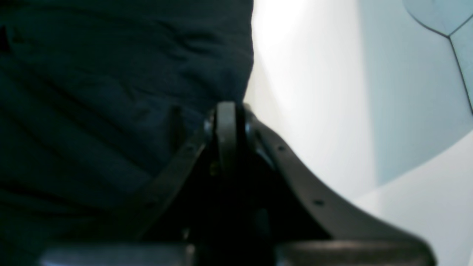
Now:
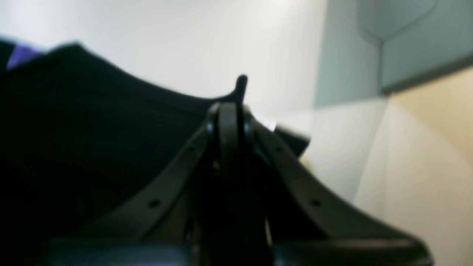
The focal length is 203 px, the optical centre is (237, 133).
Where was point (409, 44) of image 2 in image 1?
out of view
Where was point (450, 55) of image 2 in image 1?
out of view
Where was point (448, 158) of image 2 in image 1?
out of view
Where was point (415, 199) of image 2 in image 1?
out of view
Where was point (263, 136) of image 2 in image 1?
on the gripper
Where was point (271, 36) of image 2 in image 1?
[275, 83]
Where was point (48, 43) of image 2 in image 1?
out of view
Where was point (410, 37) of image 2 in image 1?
out of view
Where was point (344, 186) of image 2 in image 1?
out of view
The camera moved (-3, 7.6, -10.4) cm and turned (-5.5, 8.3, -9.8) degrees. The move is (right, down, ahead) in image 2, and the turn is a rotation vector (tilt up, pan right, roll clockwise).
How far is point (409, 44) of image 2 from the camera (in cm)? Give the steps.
Match in image 1: out of view, so can't triangulate
Estimated depth ≈ 31.3 cm
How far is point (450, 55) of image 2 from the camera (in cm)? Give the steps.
Match in image 1: out of view, so can't triangulate
Estimated depth ≈ 25.4 cm
